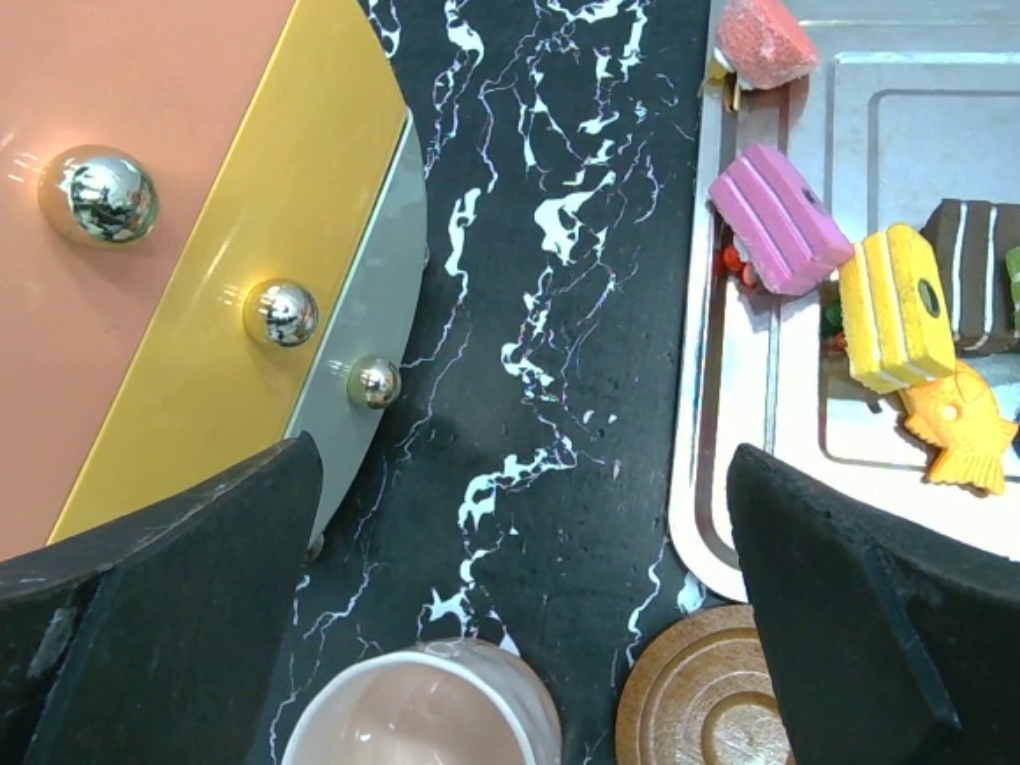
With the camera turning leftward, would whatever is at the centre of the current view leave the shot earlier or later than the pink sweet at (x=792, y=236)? Later
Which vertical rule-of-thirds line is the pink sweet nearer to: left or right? Right
